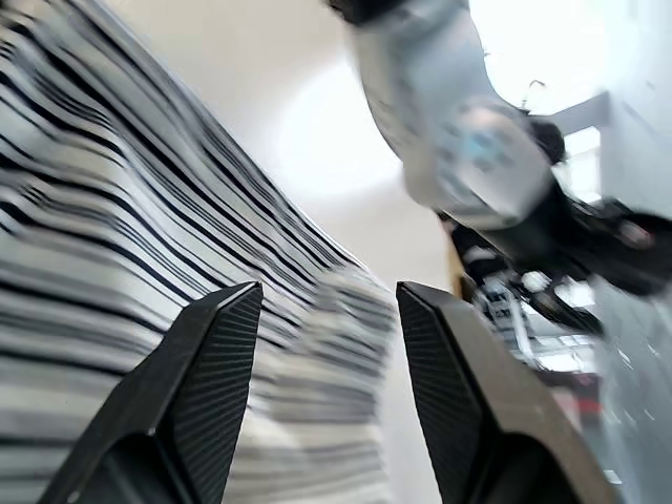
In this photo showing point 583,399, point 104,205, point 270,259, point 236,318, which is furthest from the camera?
point 583,399

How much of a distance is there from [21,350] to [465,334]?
0.134 meters

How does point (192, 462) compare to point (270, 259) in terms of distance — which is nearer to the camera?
point (192, 462)

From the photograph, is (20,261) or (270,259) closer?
(20,261)

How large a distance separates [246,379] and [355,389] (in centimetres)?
18.5

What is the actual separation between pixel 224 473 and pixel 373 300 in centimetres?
24.8

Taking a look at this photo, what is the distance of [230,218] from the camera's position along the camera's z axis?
0.197m

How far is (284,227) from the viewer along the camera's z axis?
0.240 metres

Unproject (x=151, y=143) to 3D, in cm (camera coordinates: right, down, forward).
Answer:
(-9.1, -6.4, 16.1)

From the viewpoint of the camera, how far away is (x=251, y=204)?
215mm

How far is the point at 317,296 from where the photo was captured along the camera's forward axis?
0.831 feet

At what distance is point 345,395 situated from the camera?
248 mm

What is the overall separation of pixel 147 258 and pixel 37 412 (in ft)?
0.215

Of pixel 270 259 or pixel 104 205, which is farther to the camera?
pixel 270 259

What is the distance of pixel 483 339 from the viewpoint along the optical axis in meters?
0.064

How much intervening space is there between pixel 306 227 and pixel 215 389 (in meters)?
0.206

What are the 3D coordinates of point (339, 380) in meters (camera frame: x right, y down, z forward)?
(0.005, 0.084, 0.245)

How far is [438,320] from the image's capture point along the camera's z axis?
2.72 inches

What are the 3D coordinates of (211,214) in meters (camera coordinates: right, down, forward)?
(-0.071, -0.033, 0.185)

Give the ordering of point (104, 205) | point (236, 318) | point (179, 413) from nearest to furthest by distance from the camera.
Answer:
point (179, 413) < point (236, 318) < point (104, 205)

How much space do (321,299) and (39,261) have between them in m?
0.175

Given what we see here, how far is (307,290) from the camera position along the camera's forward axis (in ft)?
0.806

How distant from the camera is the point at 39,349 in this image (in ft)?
0.347
